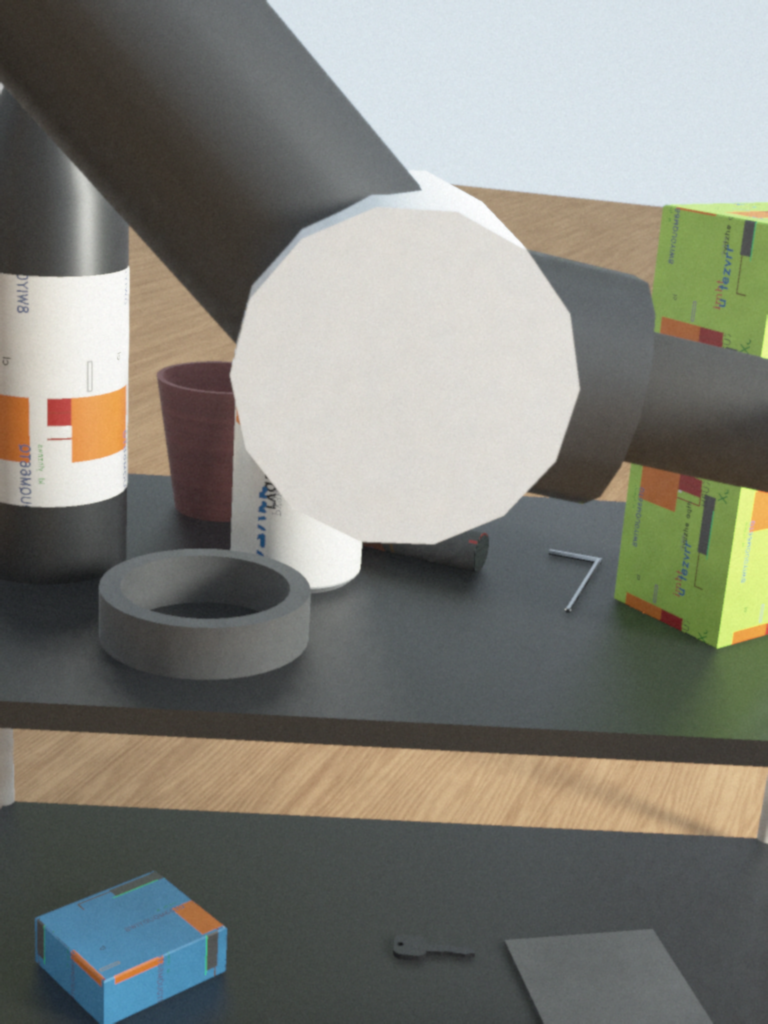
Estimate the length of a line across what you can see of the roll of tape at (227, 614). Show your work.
True size: about 9.2 cm
Opposite edges: (99, 614), (309, 614)
Apparent size = 309 - 99 = 210 px
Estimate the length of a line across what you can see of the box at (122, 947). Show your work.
True size: about 8.6 cm
Opposite edges: (55, 979), (204, 910)
Apparent size = sqrt((204 - 55)^2 + (979 - 910)^2) = 164 px
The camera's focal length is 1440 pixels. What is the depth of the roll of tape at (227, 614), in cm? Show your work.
Depth = focal length * true size / apparent size = 1440 * 9.2 / 210 = 63.1 cm
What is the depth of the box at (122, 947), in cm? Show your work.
Depth = focal length * true size / apparent size = 1440 * 8.6 / 164 = 75.5 cm
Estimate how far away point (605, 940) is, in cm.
83.7
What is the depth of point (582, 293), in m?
0.424
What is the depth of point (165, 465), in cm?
170.2
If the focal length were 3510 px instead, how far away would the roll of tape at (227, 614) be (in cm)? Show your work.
Depth = focal length * true size / apparent size = 3510 * 9.2 / 210 = 153.8 cm
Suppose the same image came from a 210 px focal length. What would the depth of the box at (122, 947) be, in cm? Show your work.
Depth = focal length * true size / apparent size = 210 * 8.6 / 164 = 11.0 cm
